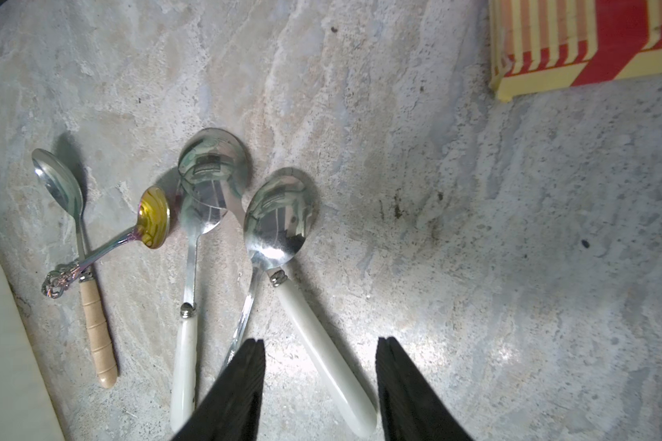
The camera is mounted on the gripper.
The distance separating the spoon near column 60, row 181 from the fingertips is 8.6 in.
